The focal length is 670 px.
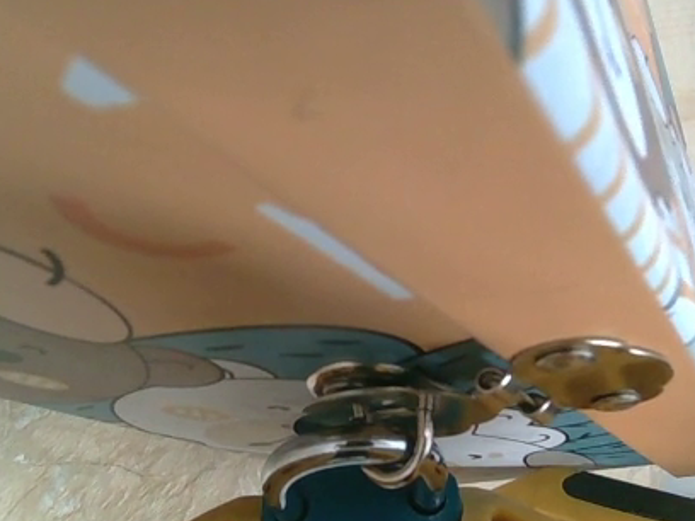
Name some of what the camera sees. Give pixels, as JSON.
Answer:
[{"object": "orange animal-print box", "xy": [157, 89]}, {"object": "hasp", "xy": [404, 390]}]

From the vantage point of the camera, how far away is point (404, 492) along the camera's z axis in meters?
0.081

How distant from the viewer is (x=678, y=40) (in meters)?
0.467

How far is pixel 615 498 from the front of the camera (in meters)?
0.114

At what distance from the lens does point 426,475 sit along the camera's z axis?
80mm

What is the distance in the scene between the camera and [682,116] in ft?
1.646

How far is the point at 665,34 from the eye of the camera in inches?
17.20

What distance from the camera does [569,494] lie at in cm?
11.4
